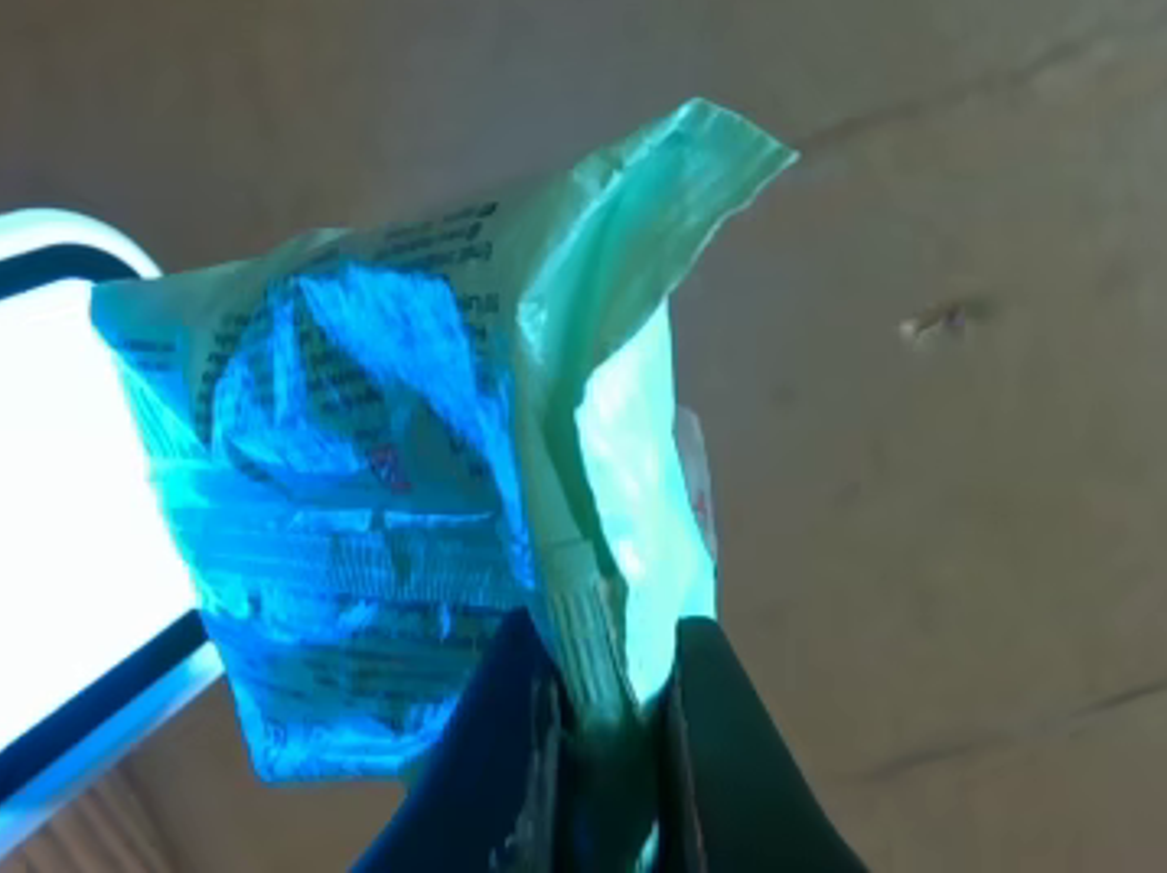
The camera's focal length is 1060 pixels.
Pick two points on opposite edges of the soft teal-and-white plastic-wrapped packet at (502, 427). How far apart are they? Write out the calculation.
Physical size ≈ 4.7 cm
Opposite edges: (436, 216), (602, 745)
Size in the image = √((602 - 436)² + (745 - 216)²) = 554 px
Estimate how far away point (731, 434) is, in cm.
23.8
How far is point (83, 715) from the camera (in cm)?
16.1
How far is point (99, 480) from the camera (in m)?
0.17
